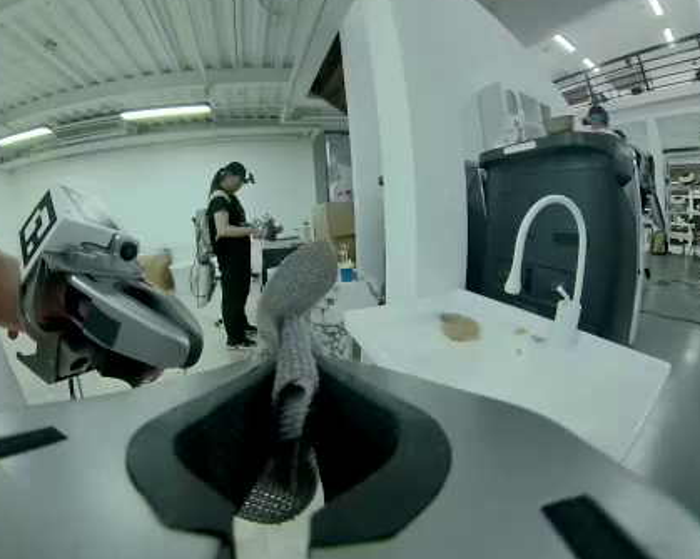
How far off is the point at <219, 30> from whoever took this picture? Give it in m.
Approximately 1.37 metres
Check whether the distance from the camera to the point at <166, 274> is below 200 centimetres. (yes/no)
No
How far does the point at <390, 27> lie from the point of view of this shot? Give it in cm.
Approximately 68 centimetres
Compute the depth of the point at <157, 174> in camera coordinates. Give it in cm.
Approximately 283 centimetres
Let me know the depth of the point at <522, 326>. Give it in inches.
Approximately 27 inches
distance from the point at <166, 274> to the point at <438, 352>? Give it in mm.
Approximately 3835 millimetres
